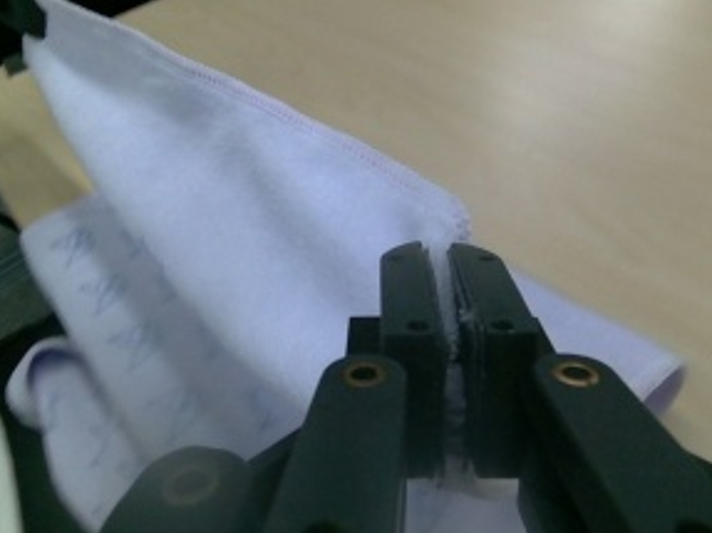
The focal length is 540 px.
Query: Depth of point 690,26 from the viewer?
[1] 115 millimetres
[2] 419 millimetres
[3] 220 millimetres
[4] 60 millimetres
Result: 2
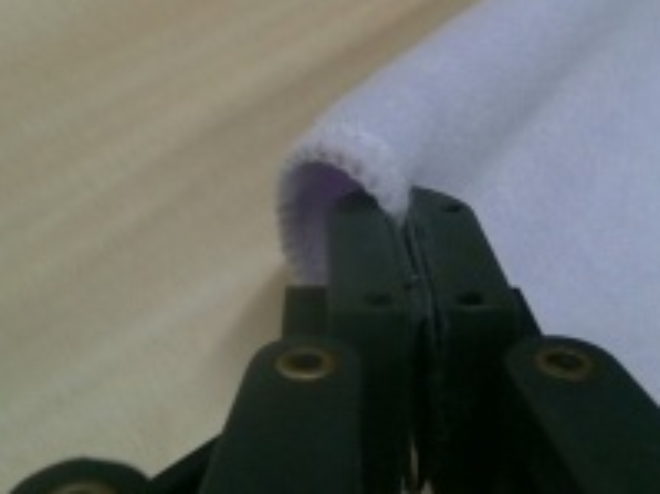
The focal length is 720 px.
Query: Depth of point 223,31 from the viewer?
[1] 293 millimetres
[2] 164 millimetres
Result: 2
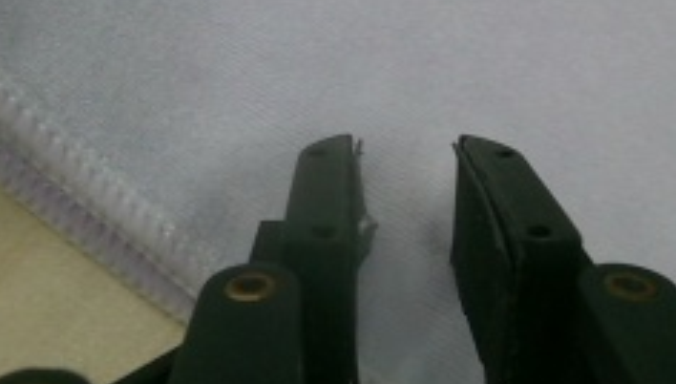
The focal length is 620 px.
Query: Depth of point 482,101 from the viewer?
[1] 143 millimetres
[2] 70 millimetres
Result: 1
